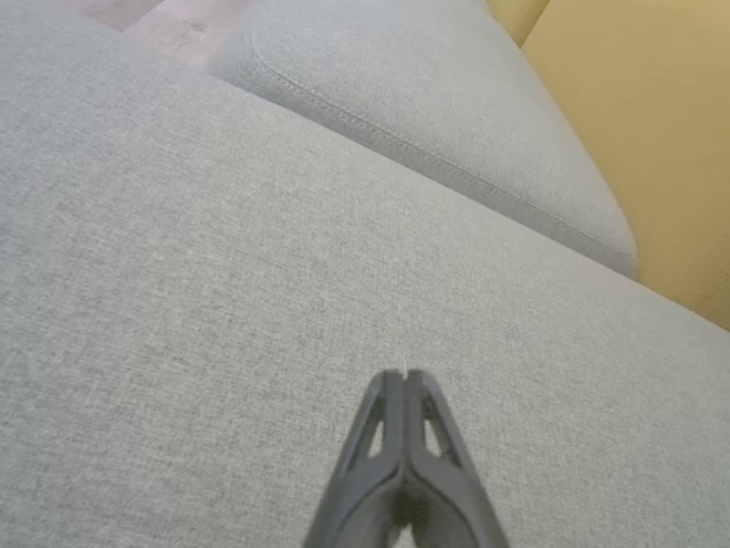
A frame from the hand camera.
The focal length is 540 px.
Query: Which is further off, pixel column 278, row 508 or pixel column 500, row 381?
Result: pixel column 500, row 381
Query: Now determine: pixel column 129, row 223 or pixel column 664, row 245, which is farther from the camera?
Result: pixel column 664, row 245
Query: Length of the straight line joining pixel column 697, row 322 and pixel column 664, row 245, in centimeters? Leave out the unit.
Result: 27.8
